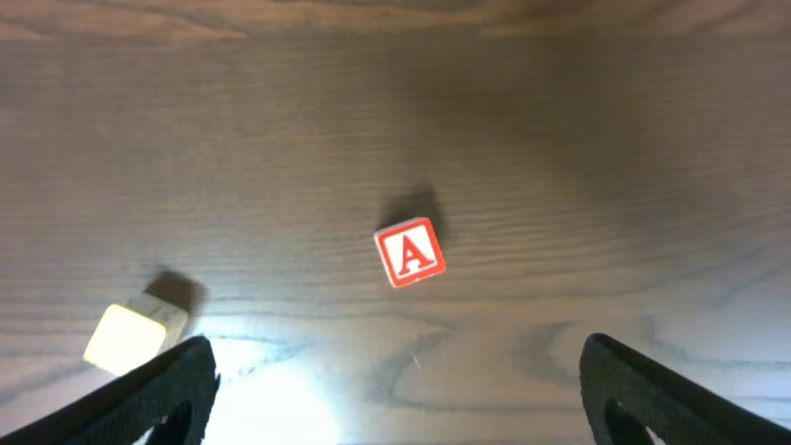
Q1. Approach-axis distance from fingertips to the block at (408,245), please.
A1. 11.4 centimetres

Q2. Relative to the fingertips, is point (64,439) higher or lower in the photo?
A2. lower

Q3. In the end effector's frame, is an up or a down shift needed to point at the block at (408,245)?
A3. down

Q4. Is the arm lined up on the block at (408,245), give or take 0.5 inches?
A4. no

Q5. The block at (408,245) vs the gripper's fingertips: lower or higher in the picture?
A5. higher

